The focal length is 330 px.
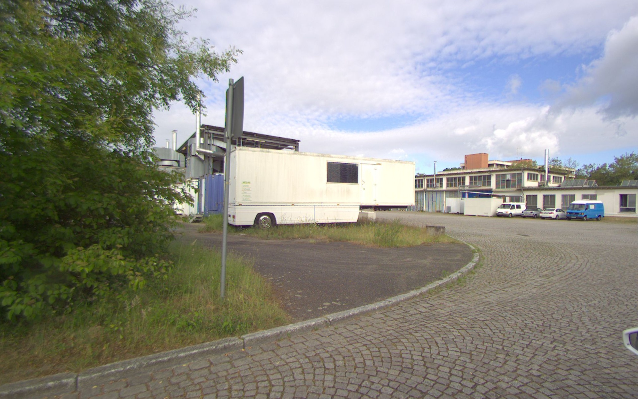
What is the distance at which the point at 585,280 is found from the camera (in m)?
6.76

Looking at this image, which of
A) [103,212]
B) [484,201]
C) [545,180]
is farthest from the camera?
[545,180]

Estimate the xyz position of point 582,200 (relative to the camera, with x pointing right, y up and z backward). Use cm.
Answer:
(3164, 18, -3962)

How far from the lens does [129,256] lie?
17.4 ft

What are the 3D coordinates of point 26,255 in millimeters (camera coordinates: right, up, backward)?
(-3740, -655, -4145)

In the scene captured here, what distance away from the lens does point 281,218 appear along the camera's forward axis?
1509 cm

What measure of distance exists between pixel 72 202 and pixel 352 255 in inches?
239

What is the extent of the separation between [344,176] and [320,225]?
205 inches

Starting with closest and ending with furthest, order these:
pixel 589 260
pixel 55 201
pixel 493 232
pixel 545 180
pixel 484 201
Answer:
pixel 55 201 < pixel 589 260 < pixel 493 232 < pixel 484 201 < pixel 545 180

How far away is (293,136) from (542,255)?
23.1m

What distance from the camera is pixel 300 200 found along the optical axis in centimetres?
1557

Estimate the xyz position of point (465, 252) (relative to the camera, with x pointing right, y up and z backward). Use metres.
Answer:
(4.24, -1.43, -9.62)

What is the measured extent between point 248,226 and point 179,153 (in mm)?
26583

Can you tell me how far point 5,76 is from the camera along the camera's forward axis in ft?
9.08

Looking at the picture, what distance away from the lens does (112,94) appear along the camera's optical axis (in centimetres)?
416

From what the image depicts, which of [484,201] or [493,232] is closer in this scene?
[493,232]

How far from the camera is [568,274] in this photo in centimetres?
737

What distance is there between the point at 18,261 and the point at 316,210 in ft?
40.9

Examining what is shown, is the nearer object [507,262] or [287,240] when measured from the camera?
[507,262]

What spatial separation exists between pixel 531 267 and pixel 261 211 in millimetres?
10349

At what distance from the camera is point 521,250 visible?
1099 cm

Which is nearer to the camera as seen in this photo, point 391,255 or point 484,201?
point 391,255

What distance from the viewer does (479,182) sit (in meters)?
57.7
